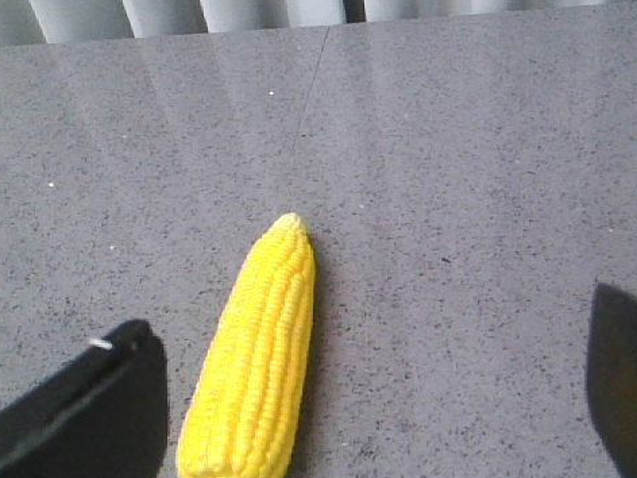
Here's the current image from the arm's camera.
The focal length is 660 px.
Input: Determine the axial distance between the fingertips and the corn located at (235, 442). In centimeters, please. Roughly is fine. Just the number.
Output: 13
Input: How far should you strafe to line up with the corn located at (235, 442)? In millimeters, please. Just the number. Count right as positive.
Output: -61
